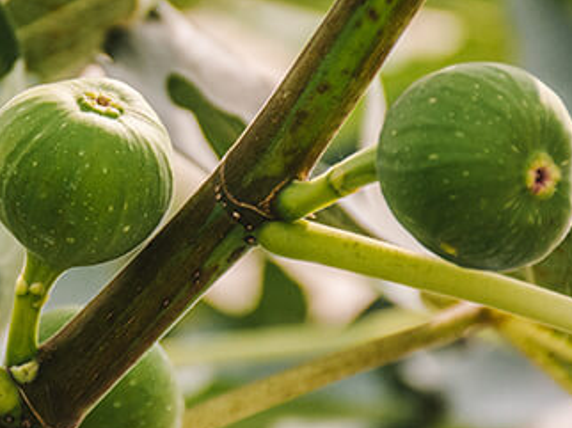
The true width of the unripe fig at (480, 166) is 3.4cm.
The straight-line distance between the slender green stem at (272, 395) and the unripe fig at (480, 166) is 8.5cm.
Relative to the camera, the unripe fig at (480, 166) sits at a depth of 30.1cm.
